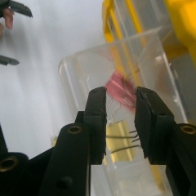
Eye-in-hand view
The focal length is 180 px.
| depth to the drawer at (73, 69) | 0.131 m |
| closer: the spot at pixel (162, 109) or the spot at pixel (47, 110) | the spot at pixel (162, 109) |
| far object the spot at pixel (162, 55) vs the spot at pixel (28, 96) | the spot at pixel (28, 96) |
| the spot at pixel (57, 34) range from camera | 0.433 m |
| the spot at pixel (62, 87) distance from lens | 0.426 m |
